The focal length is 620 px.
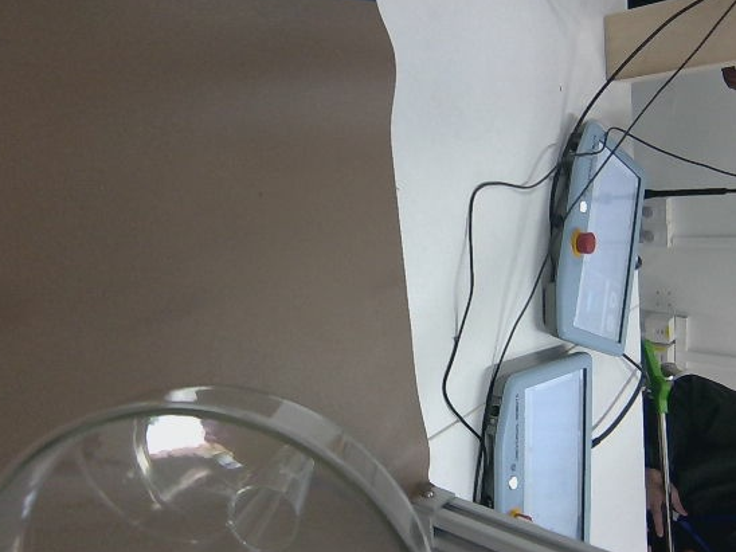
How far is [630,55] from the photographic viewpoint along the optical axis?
2.752ft

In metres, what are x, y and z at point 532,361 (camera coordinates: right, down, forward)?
(0.204, 0.107, 0.770)

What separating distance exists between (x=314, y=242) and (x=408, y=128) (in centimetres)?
24.5

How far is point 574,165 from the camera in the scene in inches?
30.23

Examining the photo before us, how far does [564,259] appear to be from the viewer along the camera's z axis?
75.4cm

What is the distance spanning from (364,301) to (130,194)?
17.1 centimetres

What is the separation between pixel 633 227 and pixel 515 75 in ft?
1.052

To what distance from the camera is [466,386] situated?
0.675 metres

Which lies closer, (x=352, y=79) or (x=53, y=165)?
(x=53, y=165)

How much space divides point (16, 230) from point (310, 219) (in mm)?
164

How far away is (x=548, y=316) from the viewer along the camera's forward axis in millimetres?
768

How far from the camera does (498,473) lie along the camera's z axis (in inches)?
26.66

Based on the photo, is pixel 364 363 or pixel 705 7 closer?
pixel 364 363

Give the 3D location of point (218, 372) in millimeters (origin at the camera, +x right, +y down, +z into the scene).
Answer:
(-82, 53, 347)

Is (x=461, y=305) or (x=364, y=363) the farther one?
(x=461, y=305)

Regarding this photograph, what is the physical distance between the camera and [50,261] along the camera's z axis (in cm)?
28.3

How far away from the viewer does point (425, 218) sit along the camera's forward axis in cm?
61.5

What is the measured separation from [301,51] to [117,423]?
0.834 feet

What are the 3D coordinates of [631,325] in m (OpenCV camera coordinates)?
(0.400, 0.075, 0.935)

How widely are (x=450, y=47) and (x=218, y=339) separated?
16.51 inches

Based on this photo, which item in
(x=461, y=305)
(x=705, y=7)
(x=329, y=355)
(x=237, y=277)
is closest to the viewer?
(x=237, y=277)

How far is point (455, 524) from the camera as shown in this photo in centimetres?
43.4

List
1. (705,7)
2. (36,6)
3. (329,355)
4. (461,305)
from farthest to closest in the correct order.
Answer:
(705,7), (461,305), (329,355), (36,6)
